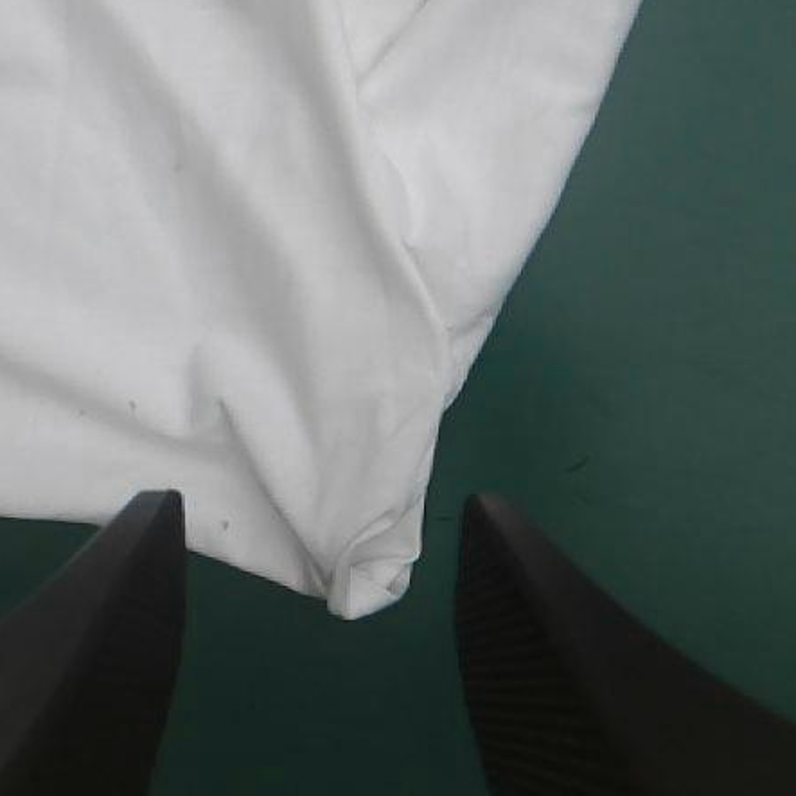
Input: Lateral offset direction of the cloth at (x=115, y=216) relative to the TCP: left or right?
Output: Pretty sure it's left.
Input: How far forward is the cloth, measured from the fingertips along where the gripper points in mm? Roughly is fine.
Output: 179 millimeters in the pointing direction.
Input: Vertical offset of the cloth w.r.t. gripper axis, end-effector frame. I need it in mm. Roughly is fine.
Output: 3 millimeters up in the wrist view.
